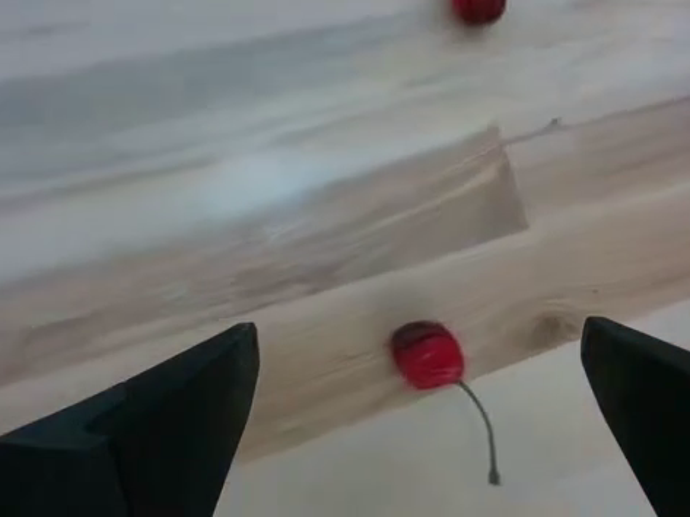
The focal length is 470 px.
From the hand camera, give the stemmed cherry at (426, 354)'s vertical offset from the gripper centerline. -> down 0.8 in
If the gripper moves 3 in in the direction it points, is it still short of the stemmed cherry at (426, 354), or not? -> no
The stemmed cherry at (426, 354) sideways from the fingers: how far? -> right 0.2 in
